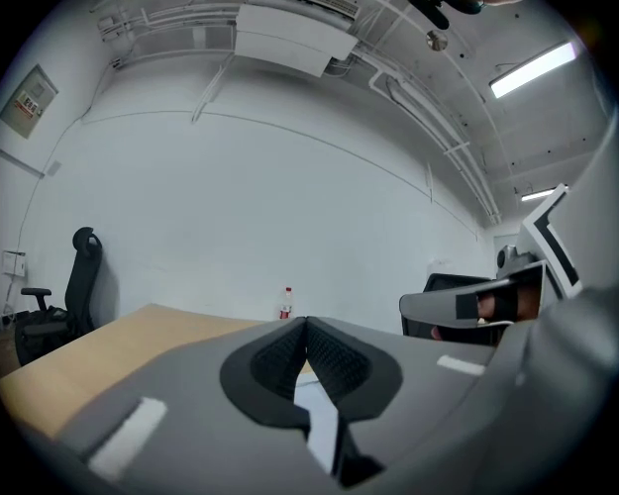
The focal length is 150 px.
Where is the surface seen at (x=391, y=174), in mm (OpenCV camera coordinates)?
(845, -745, 1331)

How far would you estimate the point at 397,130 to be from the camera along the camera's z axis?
151.1 cm

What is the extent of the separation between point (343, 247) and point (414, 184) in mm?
1319

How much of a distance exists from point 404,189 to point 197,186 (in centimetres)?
183.3

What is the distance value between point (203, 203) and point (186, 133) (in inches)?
22.57

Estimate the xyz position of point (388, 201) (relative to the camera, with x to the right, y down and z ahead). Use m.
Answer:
(0.742, -0.430, 1.271)

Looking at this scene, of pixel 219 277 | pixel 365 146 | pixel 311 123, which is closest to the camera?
pixel 219 277

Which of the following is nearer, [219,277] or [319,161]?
[219,277]

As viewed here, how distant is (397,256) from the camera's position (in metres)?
1.27

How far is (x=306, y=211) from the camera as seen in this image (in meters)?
0.97

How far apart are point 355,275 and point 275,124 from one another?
1300 mm

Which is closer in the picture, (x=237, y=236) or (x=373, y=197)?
(x=237, y=236)

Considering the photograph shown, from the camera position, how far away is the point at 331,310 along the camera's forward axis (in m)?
1.00

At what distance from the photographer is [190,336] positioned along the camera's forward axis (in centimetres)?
48.3

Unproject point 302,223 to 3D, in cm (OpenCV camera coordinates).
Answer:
(-4.5, -15.8, 95.6)

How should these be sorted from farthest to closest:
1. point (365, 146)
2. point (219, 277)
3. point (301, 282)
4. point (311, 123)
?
1. point (365, 146)
2. point (311, 123)
3. point (301, 282)
4. point (219, 277)

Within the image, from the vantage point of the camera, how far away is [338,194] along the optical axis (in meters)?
1.07

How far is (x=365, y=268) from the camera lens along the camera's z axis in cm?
112.2

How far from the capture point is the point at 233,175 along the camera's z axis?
807 millimetres

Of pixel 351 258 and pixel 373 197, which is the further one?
pixel 373 197

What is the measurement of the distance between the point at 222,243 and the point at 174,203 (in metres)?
0.39

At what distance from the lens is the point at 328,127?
1.09m

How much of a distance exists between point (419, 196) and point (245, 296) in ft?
6.68
